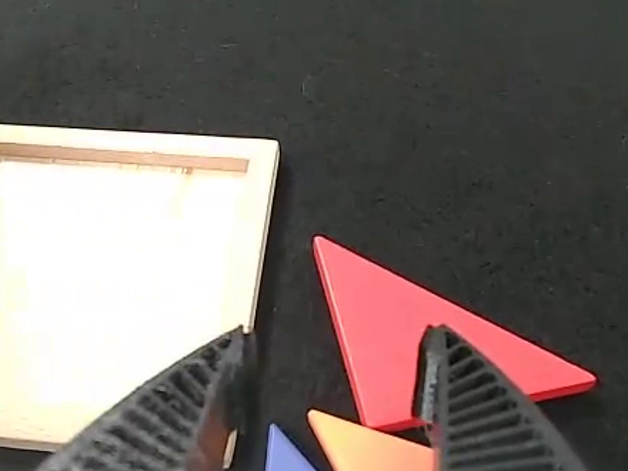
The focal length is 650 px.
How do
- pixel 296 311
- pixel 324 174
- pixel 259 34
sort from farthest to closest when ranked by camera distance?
pixel 259 34
pixel 324 174
pixel 296 311

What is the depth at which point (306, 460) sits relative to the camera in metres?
0.17

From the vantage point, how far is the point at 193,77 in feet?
0.84

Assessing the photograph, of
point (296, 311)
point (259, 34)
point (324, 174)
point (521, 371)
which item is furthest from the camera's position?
point (259, 34)

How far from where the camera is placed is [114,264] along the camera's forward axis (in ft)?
0.69

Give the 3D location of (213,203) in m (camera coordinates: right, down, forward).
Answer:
(-0.034, -0.011, 0.220)

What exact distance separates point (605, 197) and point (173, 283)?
0.14 metres

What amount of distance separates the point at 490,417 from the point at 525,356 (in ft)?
0.27

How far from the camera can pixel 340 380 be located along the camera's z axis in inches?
7.48

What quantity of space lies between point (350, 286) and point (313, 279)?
1.6 cm

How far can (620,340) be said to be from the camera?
19.4 centimetres

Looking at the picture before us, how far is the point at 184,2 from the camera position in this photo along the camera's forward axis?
11.02 inches

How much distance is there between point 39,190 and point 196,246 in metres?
0.06

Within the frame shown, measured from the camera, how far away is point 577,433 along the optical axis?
7.11 inches

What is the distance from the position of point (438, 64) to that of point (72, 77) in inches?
5.76

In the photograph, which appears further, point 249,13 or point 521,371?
point 249,13

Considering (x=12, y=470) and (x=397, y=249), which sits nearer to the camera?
(x=12, y=470)

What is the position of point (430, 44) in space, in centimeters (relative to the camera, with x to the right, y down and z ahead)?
(4.6, -7.6, 26.0)

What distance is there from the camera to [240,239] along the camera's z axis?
211 millimetres

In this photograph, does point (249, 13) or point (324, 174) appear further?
point (249, 13)

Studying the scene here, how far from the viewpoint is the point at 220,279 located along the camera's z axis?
0.20 m

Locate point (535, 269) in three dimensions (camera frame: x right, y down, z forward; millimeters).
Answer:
(70, 11, 207)

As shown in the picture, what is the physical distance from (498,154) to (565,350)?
2.89 inches
